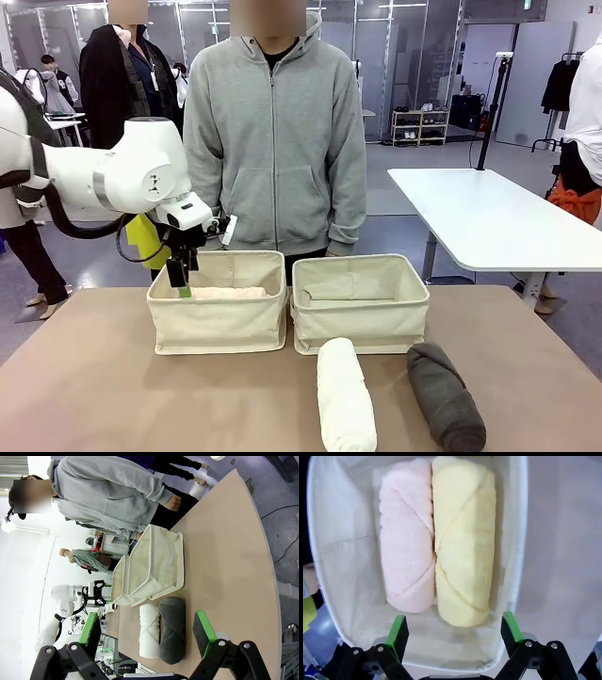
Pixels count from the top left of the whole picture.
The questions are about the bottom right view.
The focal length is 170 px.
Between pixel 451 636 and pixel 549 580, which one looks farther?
pixel 549 580

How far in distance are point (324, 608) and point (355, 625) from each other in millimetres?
1553

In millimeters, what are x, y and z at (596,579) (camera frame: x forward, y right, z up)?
(250, 288, -18)

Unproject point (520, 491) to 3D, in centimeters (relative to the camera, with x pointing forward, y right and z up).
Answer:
(11.0, 5.1, 5.9)

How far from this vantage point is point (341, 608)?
19.7 cm

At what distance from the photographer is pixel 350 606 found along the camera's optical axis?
218 millimetres

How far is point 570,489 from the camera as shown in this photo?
0.207 metres

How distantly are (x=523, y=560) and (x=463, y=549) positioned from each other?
0.122m

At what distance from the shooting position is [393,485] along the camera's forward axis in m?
0.183

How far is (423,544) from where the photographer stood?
0.213 metres

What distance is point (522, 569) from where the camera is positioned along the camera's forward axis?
0.266 meters

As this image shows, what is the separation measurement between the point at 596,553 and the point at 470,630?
0.273m

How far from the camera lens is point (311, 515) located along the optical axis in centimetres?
13.8

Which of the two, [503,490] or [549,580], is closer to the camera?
[503,490]

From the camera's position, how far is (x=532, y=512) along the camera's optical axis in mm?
233

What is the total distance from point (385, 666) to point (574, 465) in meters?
0.353

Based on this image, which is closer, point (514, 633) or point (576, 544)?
point (514, 633)
